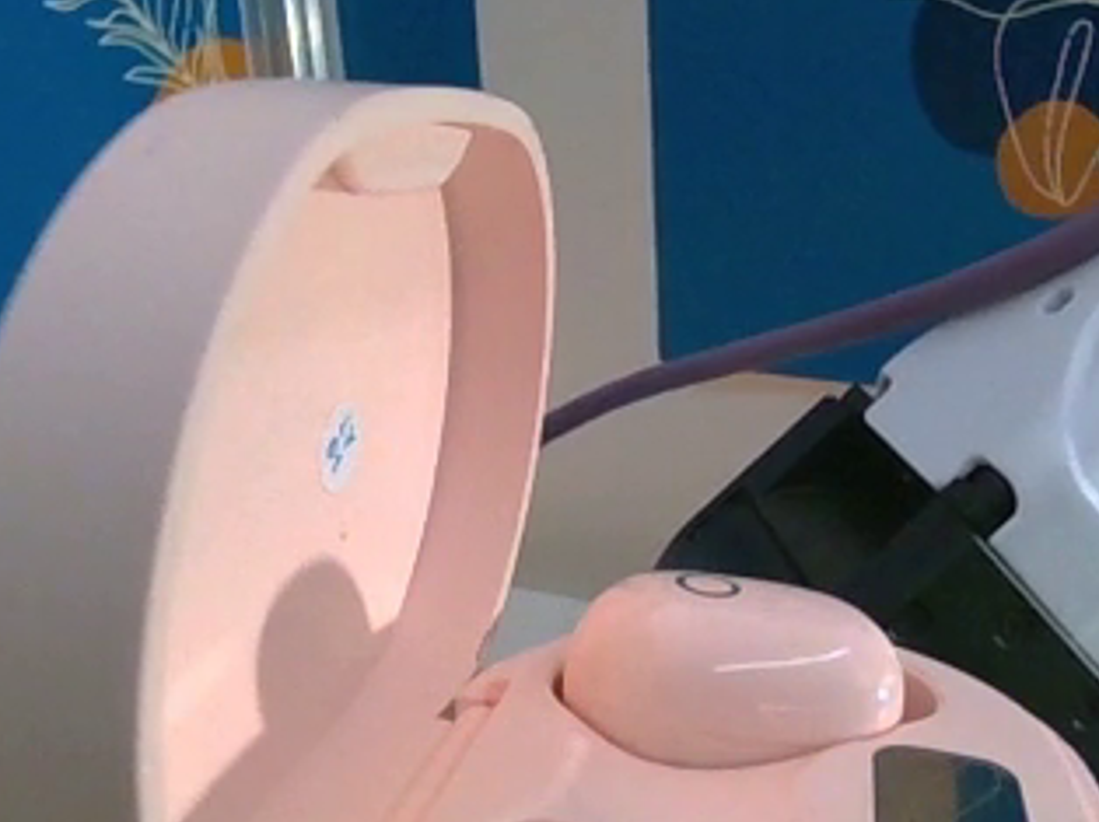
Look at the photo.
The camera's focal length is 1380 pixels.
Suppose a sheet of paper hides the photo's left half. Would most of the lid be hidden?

yes

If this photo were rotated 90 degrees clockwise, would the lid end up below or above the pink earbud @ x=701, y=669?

above

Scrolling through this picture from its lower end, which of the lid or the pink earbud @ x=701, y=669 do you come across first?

the pink earbud

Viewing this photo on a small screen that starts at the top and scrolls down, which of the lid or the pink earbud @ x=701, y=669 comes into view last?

the pink earbud

